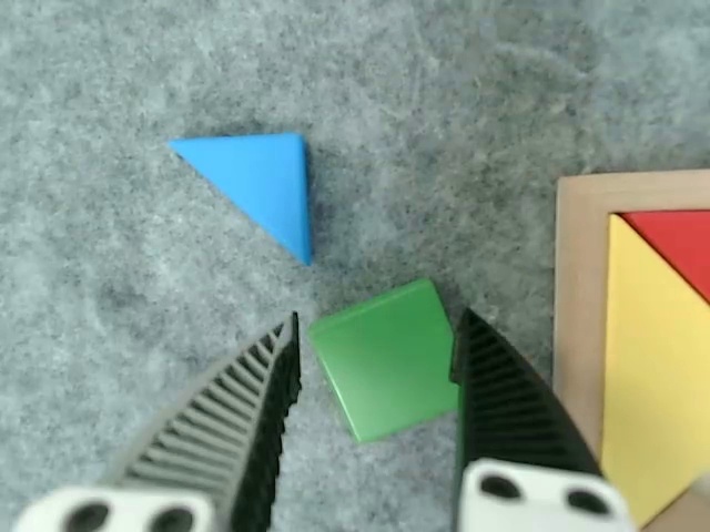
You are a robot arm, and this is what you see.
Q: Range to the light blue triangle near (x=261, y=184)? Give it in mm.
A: Approximately 117 mm.
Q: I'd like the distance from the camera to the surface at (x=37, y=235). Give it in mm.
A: Approximately 128 mm.
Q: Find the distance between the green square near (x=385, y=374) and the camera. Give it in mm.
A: Approximately 124 mm.
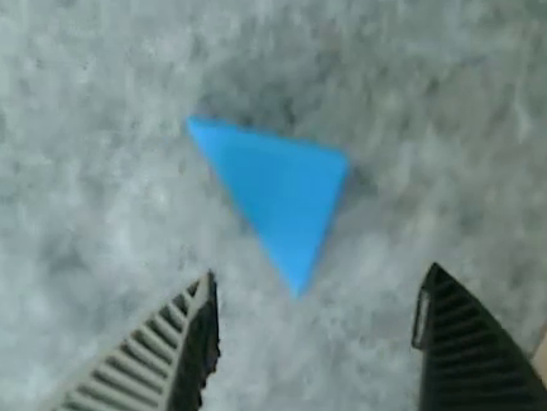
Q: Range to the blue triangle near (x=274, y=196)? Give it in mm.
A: Approximately 130 mm.
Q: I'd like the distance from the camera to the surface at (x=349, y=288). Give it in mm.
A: Approximately 140 mm.
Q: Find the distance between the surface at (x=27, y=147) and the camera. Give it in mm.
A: Approximately 129 mm.
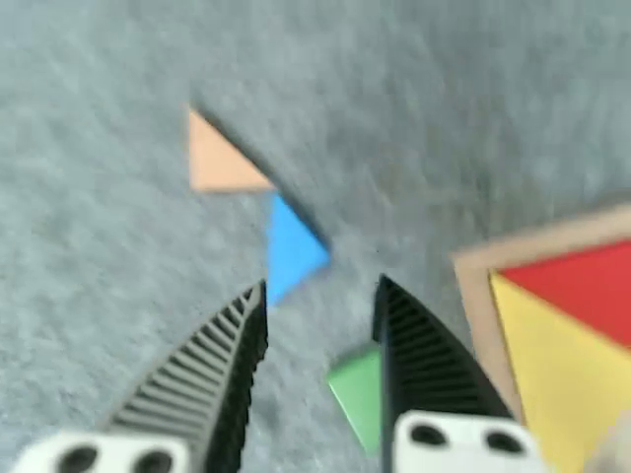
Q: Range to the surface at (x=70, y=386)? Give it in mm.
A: Approximately 205 mm.
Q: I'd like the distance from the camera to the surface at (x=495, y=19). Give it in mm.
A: Approximately 170 mm.
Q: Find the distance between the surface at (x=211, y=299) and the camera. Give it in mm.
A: Approximately 192 mm.
